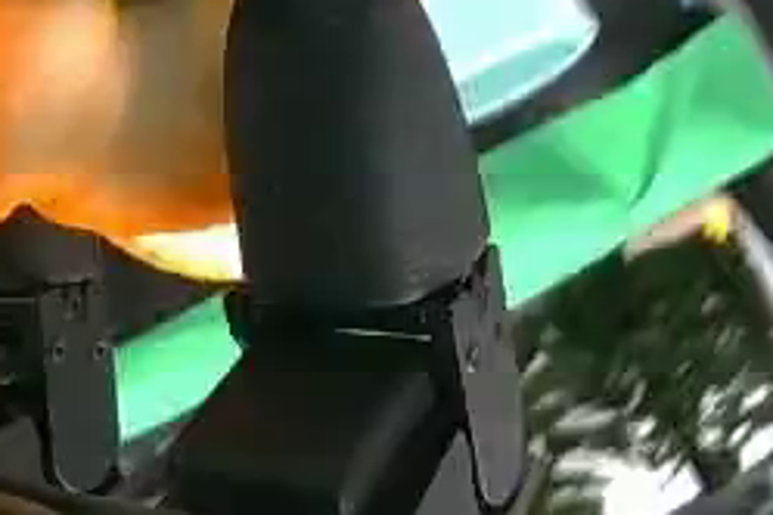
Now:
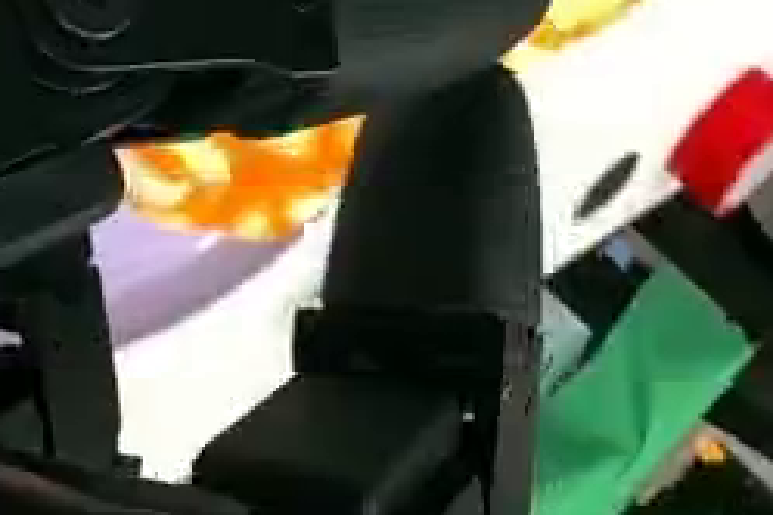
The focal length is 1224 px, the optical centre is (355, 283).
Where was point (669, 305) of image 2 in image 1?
[724, 54]
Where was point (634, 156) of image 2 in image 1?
out of view
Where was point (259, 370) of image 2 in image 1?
out of view
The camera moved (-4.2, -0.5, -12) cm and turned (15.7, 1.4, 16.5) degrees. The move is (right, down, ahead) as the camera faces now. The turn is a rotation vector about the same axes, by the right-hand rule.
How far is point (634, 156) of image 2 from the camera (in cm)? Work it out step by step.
Match in image 1: out of view, so can't triangulate
Depth by eye ~ 78.1 cm
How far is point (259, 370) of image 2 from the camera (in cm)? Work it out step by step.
Match in image 1: out of view, so can't triangulate
Depth by eye ~ 58.7 cm
